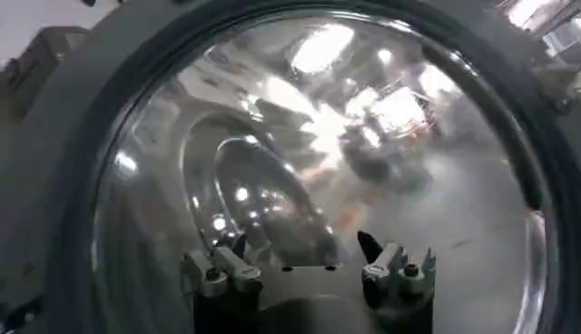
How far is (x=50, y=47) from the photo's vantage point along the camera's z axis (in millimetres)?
458
